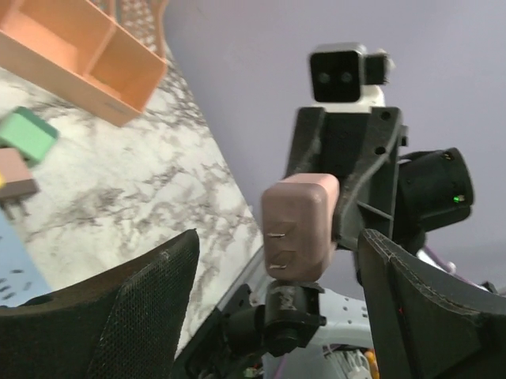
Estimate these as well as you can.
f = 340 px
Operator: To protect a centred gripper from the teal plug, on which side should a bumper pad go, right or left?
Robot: left
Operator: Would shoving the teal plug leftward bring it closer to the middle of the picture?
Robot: no
